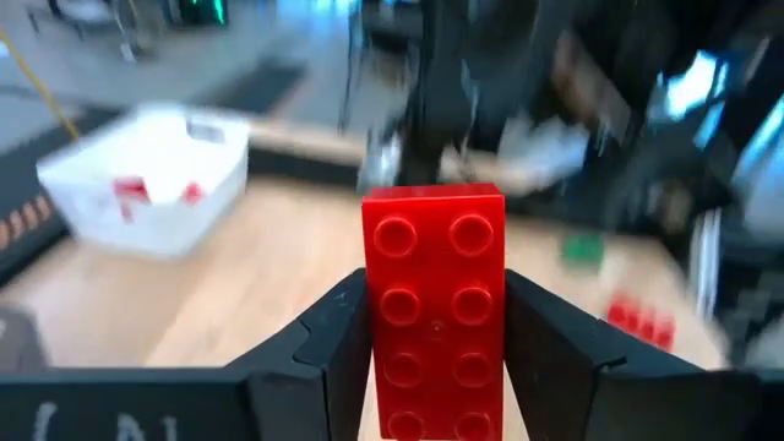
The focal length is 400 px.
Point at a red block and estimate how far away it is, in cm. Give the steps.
Location: (431, 226)
Edges: (373, 312), (502, 312)
Apparent size = 502 - 373 = 129 px
Real size ≈ 3.0 cm
Distance = focal length * real size / apparent size = 400 * 3.0 / 129 = 9.3 cm
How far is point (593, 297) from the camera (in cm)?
45.6
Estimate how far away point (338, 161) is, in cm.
60.0
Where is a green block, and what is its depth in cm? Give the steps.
Location: (581, 251)
Edges: (562, 250), (603, 250)
Apparent size = 603 - 562 = 41 px
Real size ≈ 5.3 cm
Distance = focal length * real size / apparent size = 400 * 5.3 / 41 = 51.7 cm
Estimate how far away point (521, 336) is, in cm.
8.5
